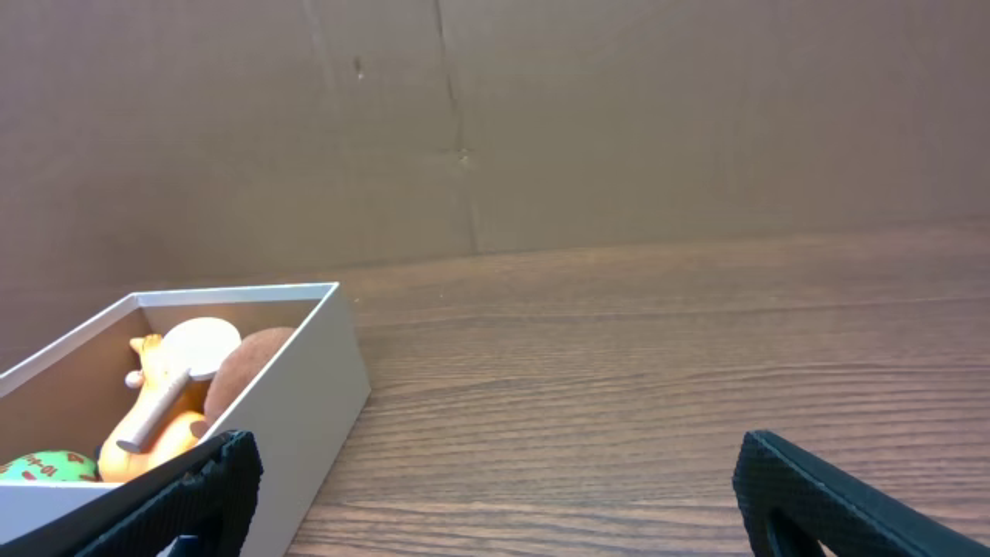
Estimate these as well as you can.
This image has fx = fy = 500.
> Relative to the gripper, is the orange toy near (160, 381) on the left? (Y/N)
Y
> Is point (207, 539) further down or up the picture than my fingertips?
down
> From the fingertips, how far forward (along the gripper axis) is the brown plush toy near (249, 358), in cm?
about 19.6 centimeters
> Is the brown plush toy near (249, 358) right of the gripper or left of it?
left
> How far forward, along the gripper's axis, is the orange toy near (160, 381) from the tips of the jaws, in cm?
about 20.8 centimeters
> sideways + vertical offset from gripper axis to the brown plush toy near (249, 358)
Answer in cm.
15.5 centimeters to the left; 10.9 centimeters down
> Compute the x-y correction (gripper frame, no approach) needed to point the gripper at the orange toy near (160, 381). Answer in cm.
22.9 centimeters to the left; 13.6 centimeters down
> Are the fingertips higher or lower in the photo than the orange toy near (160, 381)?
lower
